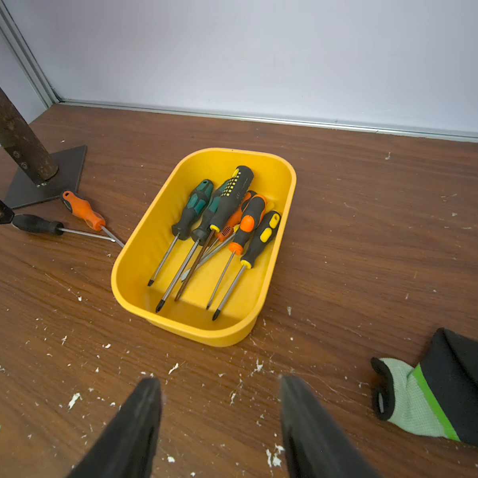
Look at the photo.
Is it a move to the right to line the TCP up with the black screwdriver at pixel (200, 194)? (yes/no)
No.
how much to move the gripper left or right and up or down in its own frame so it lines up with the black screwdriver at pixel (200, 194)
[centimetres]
The alignment correction needed for the black screwdriver at pixel (200, 194) in the gripper's frame is 2.0 cm left and 3.1 cm down.
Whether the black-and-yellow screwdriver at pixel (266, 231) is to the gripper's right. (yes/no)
Yes.
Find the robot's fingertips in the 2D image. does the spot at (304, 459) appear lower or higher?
In the 2D image, the spot at (304, 459) appears lower than the robot's fingertips.
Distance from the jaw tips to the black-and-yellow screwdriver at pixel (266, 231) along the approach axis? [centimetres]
Around 25.4 cm to go.
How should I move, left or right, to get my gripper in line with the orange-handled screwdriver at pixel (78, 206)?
Should be left.
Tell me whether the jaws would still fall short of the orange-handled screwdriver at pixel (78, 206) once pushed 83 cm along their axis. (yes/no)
No.
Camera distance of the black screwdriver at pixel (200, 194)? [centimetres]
Somewhere near 39.3 cm.
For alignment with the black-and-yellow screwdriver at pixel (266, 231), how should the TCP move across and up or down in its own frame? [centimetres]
Shift 6.7 cm right and 5.7 cm down.
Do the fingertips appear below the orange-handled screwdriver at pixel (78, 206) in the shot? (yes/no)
Yes.
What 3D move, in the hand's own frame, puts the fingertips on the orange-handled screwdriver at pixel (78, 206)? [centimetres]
Move 22.4 cm left, 6.1 cm down and 35.4 cm forward.
